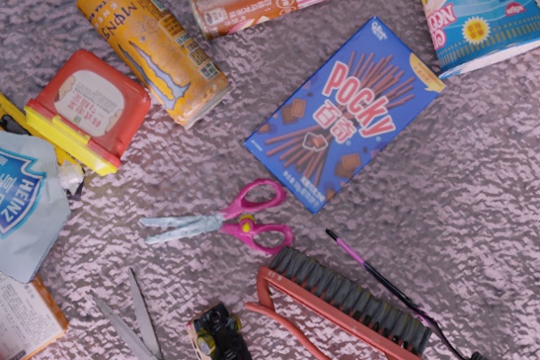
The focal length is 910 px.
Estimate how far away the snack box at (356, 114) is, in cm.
76.9
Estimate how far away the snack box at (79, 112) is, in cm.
76.6
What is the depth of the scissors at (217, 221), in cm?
77.7
